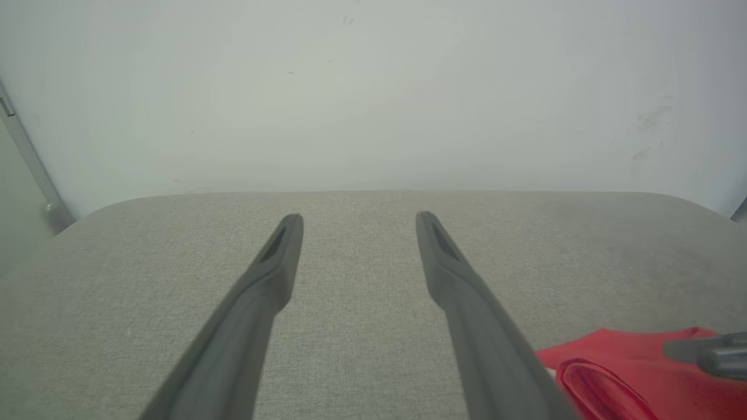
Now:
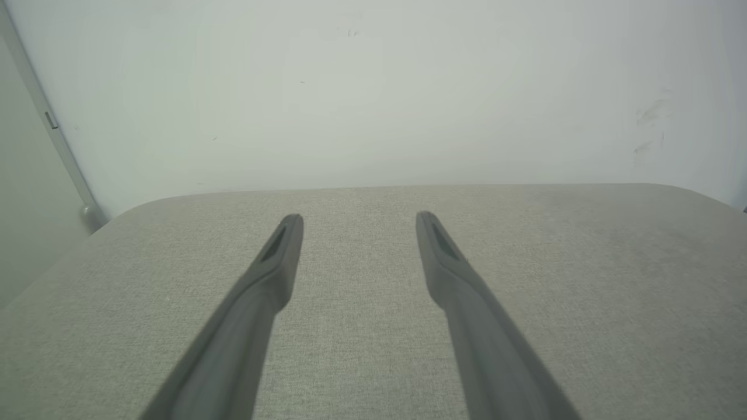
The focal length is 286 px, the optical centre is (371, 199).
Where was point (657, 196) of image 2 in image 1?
[661, 209]
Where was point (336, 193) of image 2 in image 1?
[327, 198]
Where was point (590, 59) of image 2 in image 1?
[596, 62]
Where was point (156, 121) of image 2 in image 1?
[126, 111]
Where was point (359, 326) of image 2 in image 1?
[358, 370]
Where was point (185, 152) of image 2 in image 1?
[160, 146]
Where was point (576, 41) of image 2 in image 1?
[583, 42]
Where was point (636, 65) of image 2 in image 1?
[641, 70]
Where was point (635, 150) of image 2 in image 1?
[633, 157]
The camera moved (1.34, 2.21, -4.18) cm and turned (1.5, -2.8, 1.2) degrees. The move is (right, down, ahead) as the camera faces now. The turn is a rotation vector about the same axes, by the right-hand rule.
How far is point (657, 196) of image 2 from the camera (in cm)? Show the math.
Same point in image 1: (661, 209)
Lens distortion: too large to triangulate
Depth by eye ~ 48.4 cm
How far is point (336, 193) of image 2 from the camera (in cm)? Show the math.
Same point in image 1: (327, 198)
Lens distortion: small
With the camera's turn undone = (327, 198) rotated by (-1.5, 2.8, -1.2) degrees = (341, 206)
Shift in y = 206 - 193 = 13 px
Pixels from centre = 206 - 199 = 7 px
Depth = (focal length * move down - pixels from centre * move ahead) / shift = (286 * 2.21 - 7 * (-4.18)) / 13 = (632.06 - (-29.26)) / 13 = 661.32 / 13 = 50.9 cm
